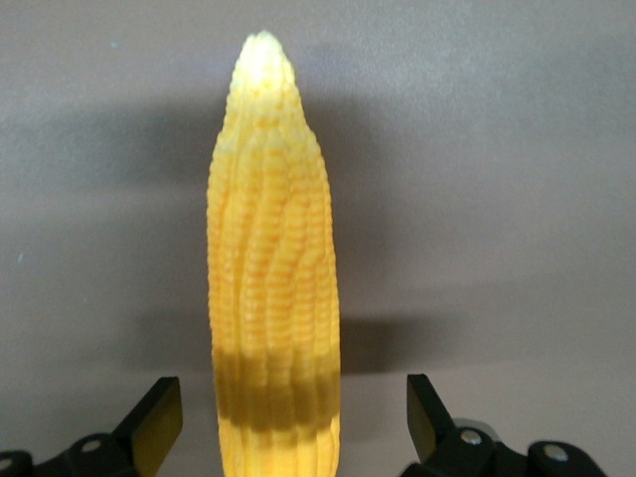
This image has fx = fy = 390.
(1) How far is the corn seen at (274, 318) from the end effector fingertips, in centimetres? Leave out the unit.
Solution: 4.7
